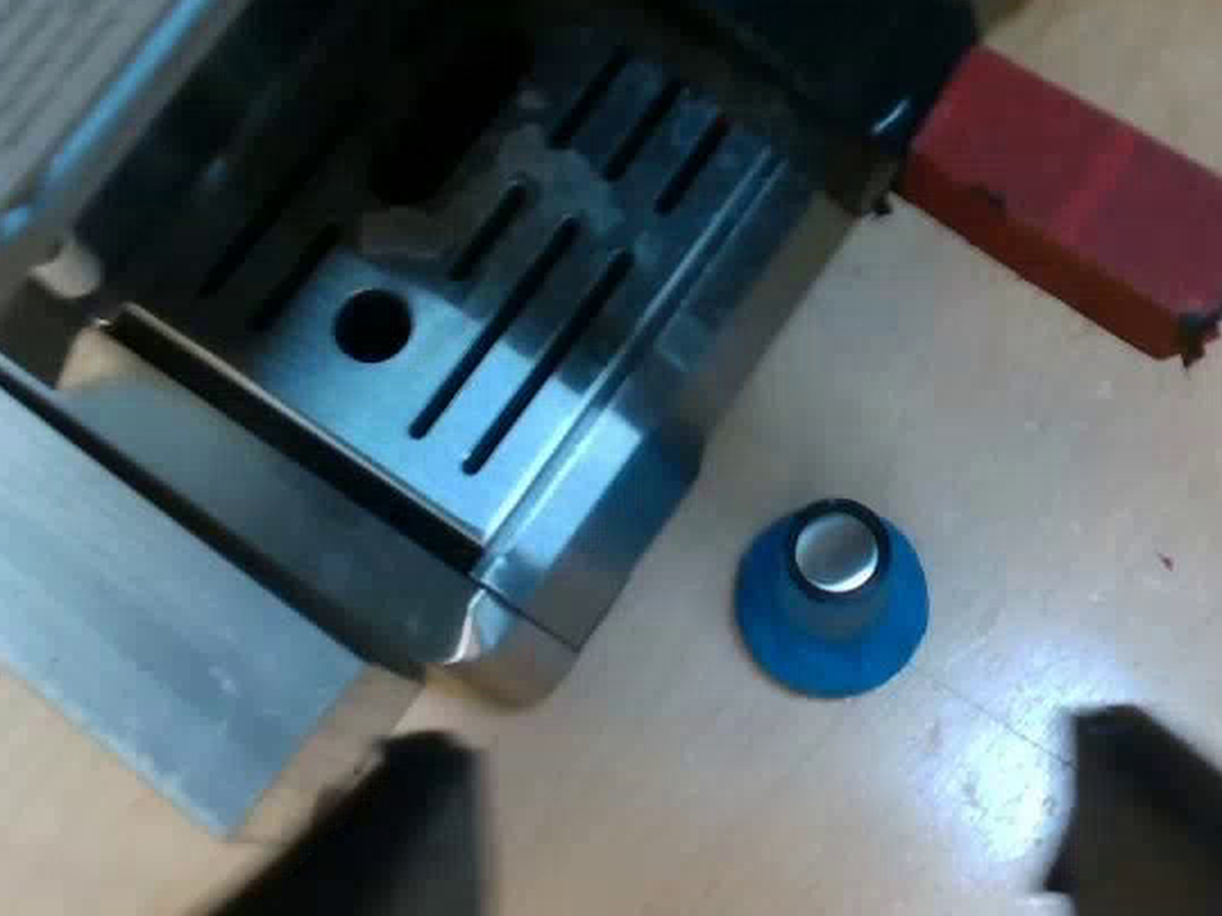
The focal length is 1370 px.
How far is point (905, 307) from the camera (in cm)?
38.9
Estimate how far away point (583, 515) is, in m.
0.327
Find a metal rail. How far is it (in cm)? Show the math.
Pixel: (128, 663)
Endpoints: (55, 703), (185, 532)
Span in pixels = √((185 - 55)² + (703 - 532)²) = 215 px
Real span ≈ 4.9 cm
Depth = focal length × real span / span in pixels = 1370 × 4.9 / 215 = 31.2 cm
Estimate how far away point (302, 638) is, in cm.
32.6
